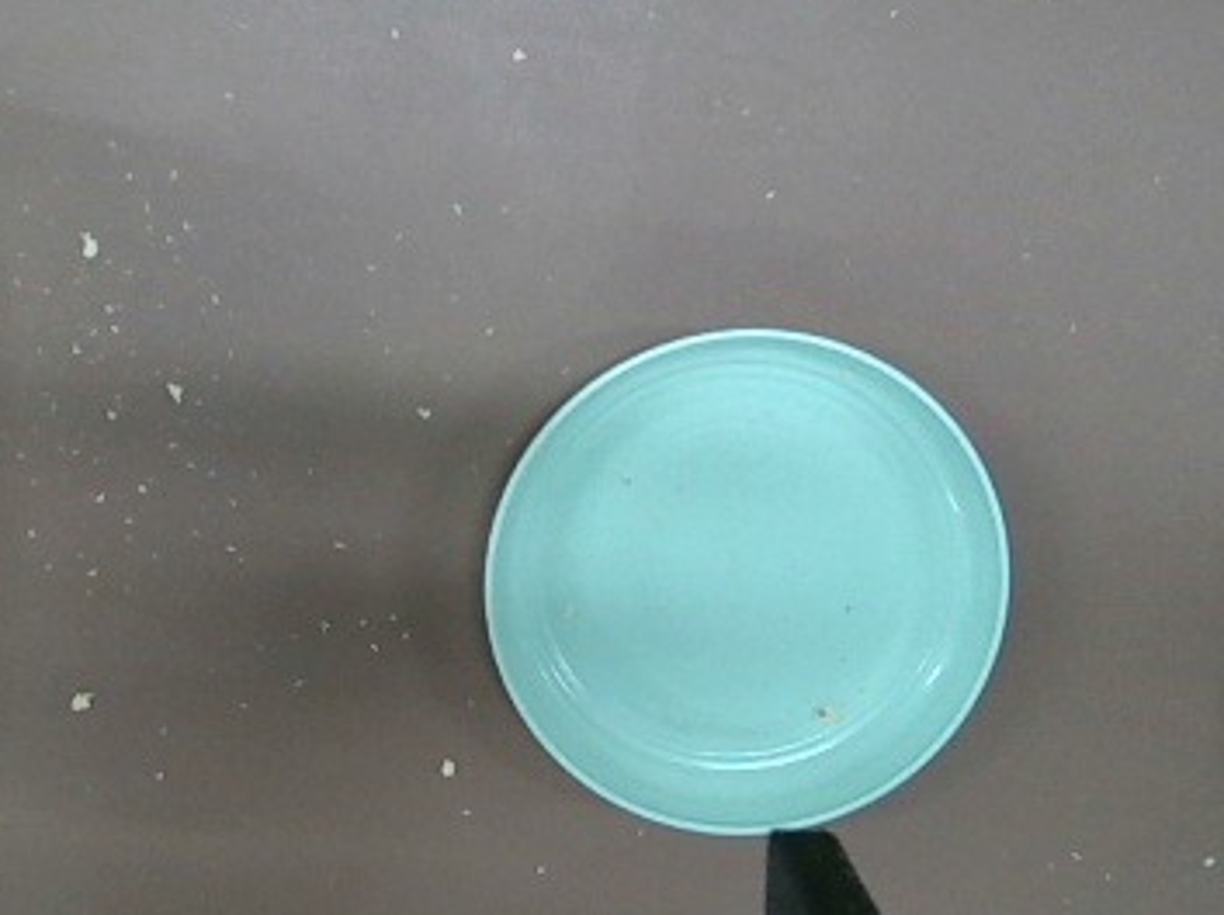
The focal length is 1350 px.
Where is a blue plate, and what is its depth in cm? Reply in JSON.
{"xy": [750, 552], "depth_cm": 52.2}
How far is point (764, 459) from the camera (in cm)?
51.6
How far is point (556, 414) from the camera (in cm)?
52.2
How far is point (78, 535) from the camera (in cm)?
53.4
